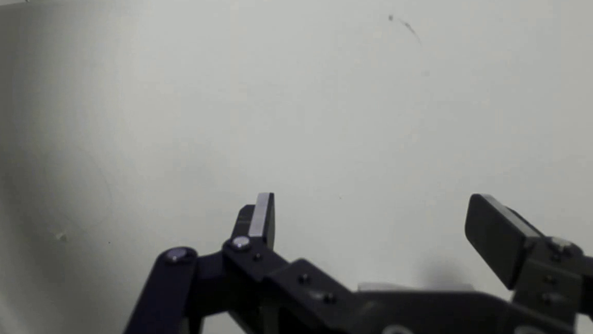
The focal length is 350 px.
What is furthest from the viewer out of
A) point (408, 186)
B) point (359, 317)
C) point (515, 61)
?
point (408, 186)

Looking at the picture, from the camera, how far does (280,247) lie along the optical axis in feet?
1.020

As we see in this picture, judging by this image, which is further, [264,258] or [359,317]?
[264,258]

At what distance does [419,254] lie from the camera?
0.898ft

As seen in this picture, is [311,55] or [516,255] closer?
[516,255]

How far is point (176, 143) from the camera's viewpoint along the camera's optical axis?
301 mm

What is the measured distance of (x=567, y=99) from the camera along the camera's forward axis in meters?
0.207

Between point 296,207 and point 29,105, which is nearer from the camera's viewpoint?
point 296,207

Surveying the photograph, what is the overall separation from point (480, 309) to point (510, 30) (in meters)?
0.186

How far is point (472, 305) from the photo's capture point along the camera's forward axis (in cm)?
8.1

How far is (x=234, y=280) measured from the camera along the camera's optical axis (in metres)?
0.110

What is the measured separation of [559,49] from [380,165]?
0.408 ft

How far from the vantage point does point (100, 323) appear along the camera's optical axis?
1.425 feet

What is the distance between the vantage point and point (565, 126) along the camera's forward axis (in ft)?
0.698

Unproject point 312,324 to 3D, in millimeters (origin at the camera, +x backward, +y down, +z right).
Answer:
(-80, 36, 4)

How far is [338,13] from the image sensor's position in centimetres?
22.7

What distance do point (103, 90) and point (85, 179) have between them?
0.100 metres

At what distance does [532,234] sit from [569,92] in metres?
0.134

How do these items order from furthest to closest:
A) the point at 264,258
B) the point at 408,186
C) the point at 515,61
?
the point at 408,186 > the point at 515,61 > the point at 264,258

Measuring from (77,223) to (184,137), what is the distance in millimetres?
180

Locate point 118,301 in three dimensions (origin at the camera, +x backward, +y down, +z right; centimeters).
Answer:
(-40.7, 15.3, -20.3)

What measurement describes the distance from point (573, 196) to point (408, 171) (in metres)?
0.103

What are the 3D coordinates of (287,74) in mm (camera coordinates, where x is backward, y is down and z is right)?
(-251, -66, -6)
